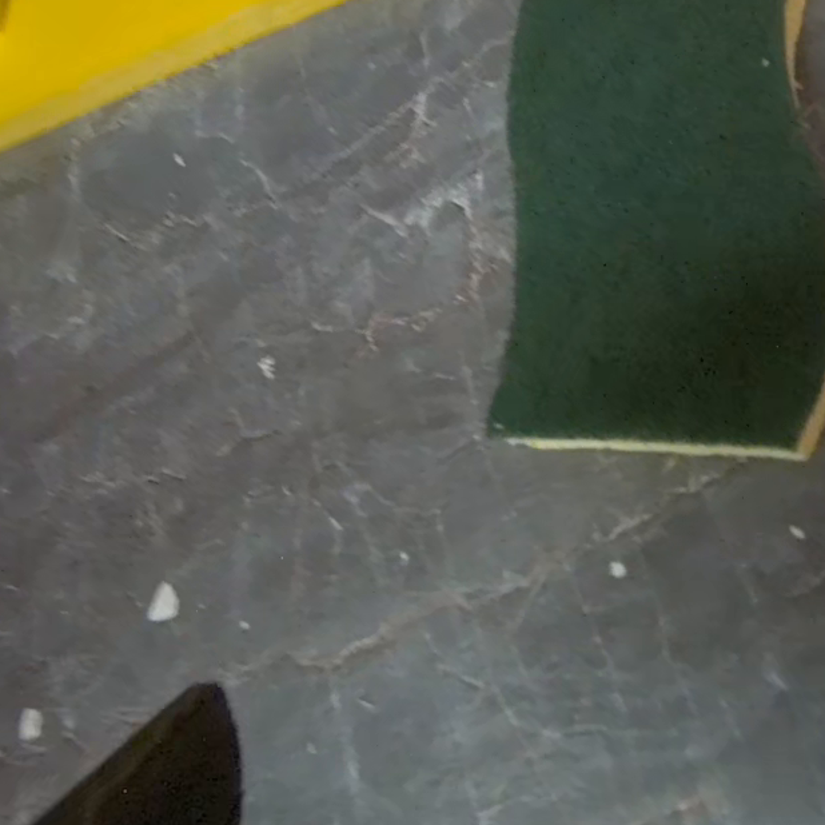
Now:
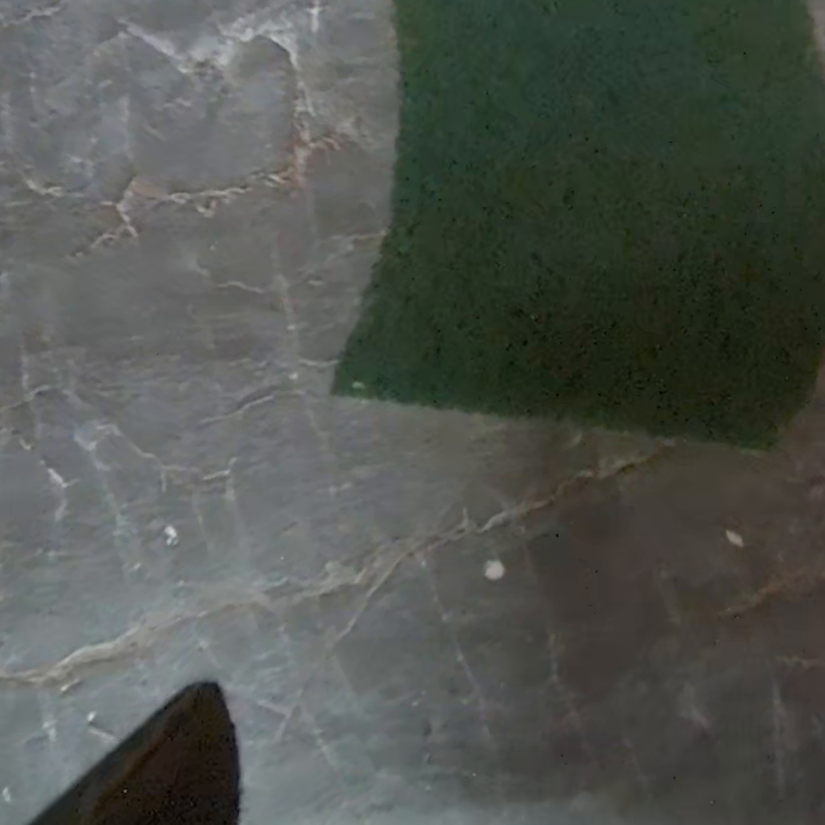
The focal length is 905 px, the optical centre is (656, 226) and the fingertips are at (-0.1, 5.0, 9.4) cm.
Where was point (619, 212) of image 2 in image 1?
[660, 278]
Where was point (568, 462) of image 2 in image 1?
[666, 482]
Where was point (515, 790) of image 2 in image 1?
[642, 743]
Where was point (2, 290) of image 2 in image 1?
[301, 399]
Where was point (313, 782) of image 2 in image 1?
[500, 738]
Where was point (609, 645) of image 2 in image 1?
[705, 624]
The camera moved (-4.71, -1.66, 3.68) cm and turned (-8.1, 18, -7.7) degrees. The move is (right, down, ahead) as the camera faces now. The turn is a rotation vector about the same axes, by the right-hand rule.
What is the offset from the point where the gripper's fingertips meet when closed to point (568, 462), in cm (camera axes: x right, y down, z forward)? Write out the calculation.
Match in image 1: (666, 482)
Lens distortion: small
Corrected for the turn = (666, 482) rotated by (8.1, -18, 7.7) degrees = (350, 337)
Disparity in x = 350 - 568 = -218 px
Pixels from centre = 350 - 656 = -306 px
Depth = (focal length * move right - pixels from centre * move ahead) / disparity = (905 * (-4.71) - (-306) * 3.68) / (-218) = (-4262.55 - (-1126.08)) / (-218) = -3136.47 / (-218) = 14.4 cm
Right of the camera: about -1.4 cm
Down from the camera: about 3.5 cm
Offset = (right, down, depth) - fingertips = (-1.4, 3.5, 14.4) - (-0.1, 5.0, 9.4) = (-1.3, -1.5, 5.0) cm
Would the fingertips close on that exact spot? no
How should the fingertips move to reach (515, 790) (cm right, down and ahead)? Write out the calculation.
Match in image 1: (642, 743)
Lens distortion: small
Corrected for the turn = (642, 743) rotated by (8.1, -18, 7.7) degrees = (295, 587)
Disparity in x = 295 - 515 = -220 px
Pixels from centre = 295 - 656 = -361 px
Depth = (focal length * move right - pixels from centre * move ahead) / disparity = (905 * (-4.71) - (-361) * 3.68) / (-220) = (-4262.55 - (-1328.48)) / (-220) = -2934.07 / (-220) = 13.3 cm
Right of the camera: about -2.1 cm
Down from the camera: about 7.8 cm
Offset = (right, down, depth) - fingertips = (-2.1, 7.8, 13.3) - (-0.1, 5.0, 9.4) = (-2.0, 2.8, 3.9) cm
Would the fingertips close on that exact spot? no
